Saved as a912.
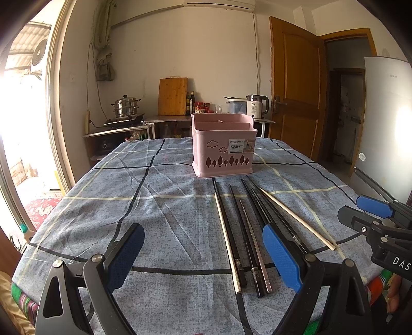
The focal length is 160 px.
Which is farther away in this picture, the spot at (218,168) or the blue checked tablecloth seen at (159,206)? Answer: the spot at (218,168)
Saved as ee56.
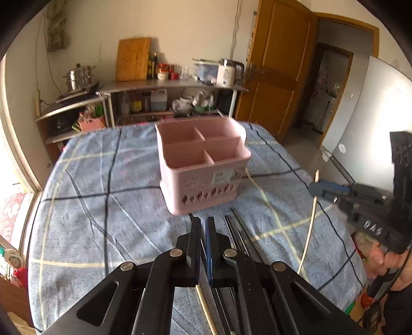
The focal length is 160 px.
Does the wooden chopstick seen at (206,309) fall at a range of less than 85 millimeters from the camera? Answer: no
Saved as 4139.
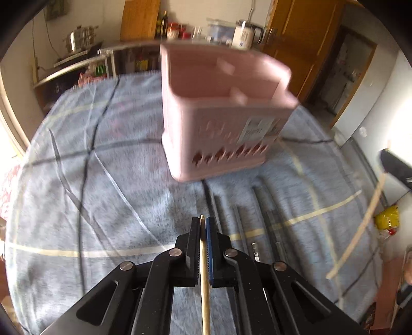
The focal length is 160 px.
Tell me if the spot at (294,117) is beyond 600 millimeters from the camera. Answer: no
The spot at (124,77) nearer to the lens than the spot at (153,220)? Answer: no
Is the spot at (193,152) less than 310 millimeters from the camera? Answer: yes
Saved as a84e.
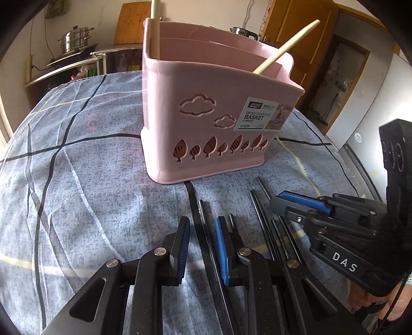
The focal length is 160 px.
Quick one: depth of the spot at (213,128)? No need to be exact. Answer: 121 millimeters
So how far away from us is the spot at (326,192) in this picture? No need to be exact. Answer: 187 millimeters
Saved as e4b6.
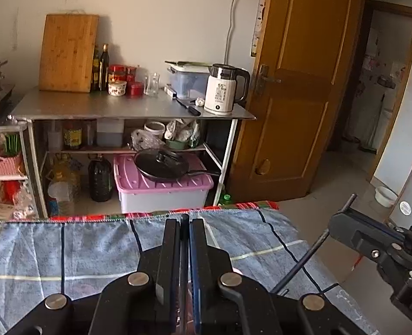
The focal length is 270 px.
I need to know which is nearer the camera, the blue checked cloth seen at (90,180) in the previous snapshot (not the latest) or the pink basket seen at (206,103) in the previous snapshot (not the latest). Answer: the pink basket
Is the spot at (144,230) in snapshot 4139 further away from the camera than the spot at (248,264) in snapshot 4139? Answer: yes
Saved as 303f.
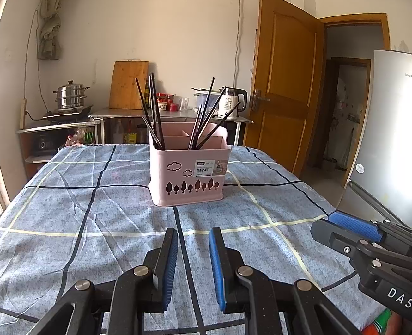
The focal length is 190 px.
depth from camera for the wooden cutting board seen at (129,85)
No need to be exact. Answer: 1468 millimeters
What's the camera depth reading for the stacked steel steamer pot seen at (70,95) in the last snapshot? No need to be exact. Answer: 1126 millimeters
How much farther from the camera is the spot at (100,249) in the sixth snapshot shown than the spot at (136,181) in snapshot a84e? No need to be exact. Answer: 88 millimeters
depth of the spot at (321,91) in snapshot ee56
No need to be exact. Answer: 2349 millimeters
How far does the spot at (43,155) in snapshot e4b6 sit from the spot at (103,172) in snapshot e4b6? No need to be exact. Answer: 400 millimeters
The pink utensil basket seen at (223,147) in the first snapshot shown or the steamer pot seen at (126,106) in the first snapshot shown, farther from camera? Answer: the steamer pot
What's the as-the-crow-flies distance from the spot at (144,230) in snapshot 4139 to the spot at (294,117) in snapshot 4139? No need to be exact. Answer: 415 millimeters
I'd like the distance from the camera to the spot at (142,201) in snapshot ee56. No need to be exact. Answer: 292 millimeters
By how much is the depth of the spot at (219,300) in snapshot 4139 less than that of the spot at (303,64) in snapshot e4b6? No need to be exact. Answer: 1316 millimeters
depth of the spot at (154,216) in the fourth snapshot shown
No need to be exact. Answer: 123 millimeters
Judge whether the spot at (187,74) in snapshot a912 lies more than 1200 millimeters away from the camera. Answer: yes
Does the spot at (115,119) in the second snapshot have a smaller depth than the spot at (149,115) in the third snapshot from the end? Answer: no
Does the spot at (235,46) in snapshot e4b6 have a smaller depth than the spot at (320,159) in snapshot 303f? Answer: yes
